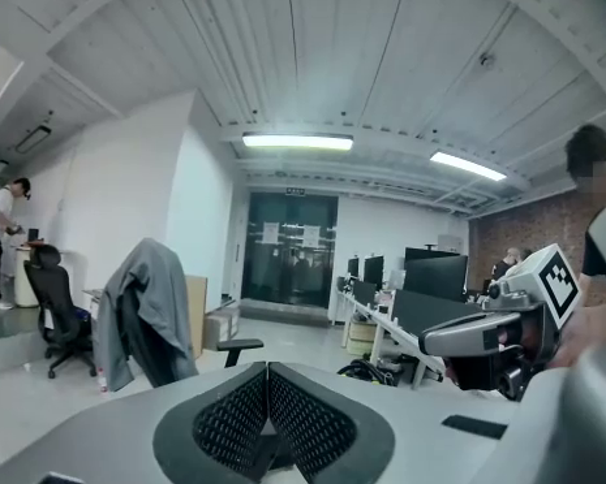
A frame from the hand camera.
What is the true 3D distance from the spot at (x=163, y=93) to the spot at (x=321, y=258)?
12.4 ft
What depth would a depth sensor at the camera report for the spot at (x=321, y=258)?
13.7 ft
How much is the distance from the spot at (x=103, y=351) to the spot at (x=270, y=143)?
7.6 ft
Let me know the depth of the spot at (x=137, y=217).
4.8 ft
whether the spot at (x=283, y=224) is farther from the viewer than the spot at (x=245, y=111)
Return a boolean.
true
